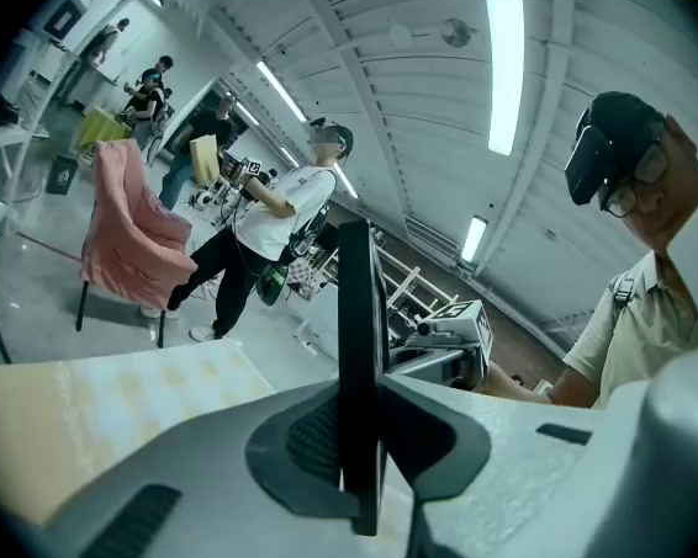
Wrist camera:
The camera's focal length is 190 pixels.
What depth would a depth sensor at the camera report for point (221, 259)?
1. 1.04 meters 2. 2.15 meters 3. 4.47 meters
1.
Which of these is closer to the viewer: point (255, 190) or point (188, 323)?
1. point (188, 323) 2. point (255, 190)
2.
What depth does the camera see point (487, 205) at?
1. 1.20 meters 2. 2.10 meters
2.
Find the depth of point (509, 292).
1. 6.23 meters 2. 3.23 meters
2.
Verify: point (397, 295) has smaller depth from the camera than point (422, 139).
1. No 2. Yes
1.
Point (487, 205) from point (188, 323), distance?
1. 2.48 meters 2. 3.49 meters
2.
